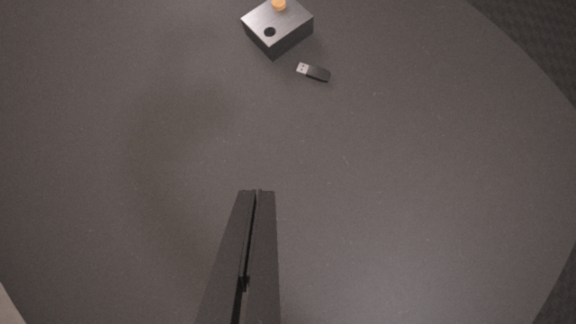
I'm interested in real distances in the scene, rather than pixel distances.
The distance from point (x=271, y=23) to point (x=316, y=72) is 7.4 centimeters.
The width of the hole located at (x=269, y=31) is 1.4 centimeters.
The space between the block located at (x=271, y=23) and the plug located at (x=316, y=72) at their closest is 2.3 centimeters.
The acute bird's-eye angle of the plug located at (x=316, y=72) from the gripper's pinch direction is 20 deg.
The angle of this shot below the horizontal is 82 deg.
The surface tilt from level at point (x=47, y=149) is 0 deg.
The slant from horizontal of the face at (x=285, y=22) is 0 deg.
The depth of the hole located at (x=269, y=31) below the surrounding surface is 1.7 centimeters.
